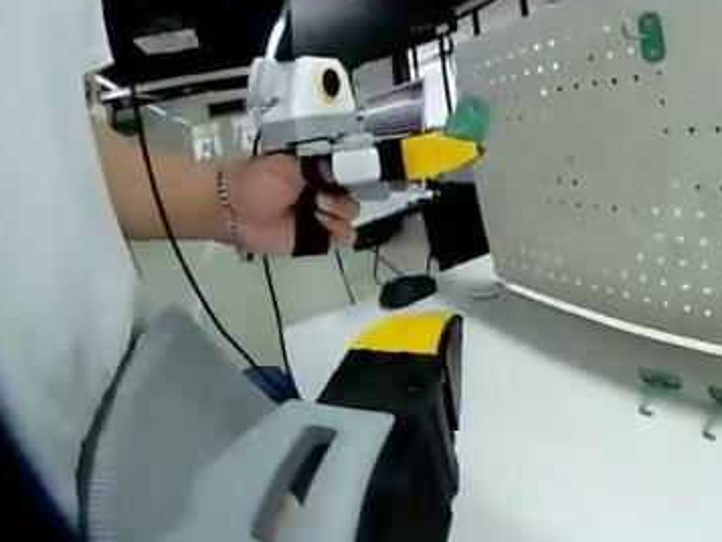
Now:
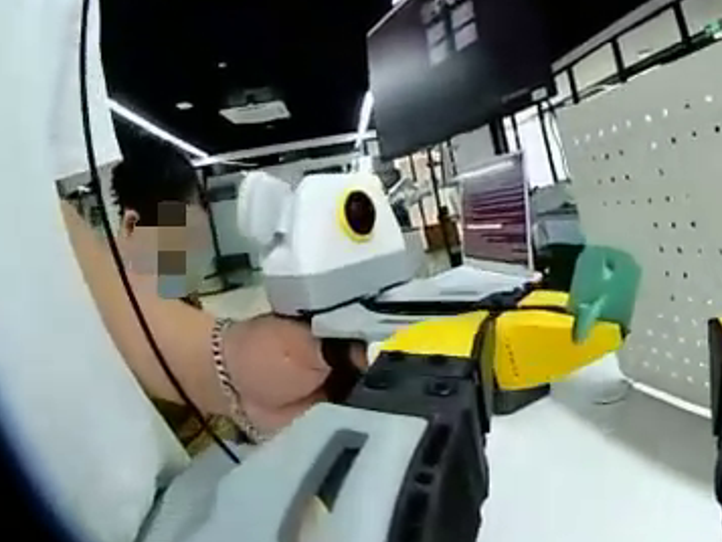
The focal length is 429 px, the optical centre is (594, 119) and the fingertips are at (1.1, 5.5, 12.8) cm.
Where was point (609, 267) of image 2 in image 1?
[473, 109]
